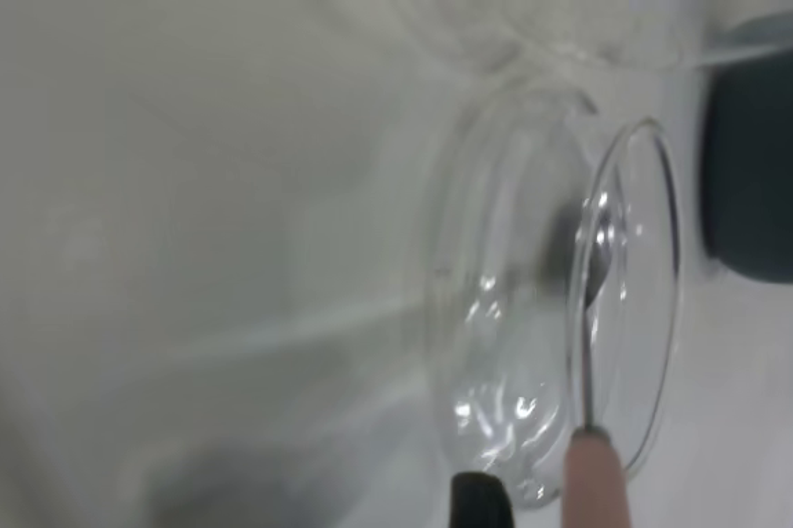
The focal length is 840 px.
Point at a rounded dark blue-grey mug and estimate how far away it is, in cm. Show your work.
Location: (760, 173)
Edge pixels: (754, 58), (754, 279)
Span in pixels = 279 - 58 = 221 px
Actual span ~ 8.2 cm
Depth = focal length * actual span / span in pixels = 840 * 8.2 / 221 = 31.2 cm
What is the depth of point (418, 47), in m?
0.147
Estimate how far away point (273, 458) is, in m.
0.124
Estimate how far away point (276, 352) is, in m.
0.122
